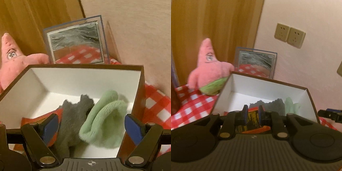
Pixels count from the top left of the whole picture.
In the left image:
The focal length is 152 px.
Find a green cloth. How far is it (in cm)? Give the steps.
Location: (106, 118)
Edge pixels: (94, 146), (122, 99)
Size in the image = sqrt((122 - 94)**2 + (146 - 99)**2) = 55 px
Real size ~ 10.3 cm
Distance = focal length * real size / size in the image = 152 * 10.3 / 55 = 28.5 cm
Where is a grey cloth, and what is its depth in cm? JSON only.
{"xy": [74, 112], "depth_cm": 34.3}
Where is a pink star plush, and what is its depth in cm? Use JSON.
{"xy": [11, 61], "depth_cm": 46.7}
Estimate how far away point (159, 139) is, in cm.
7.5
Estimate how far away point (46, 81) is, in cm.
46.1
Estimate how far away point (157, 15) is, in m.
0.26
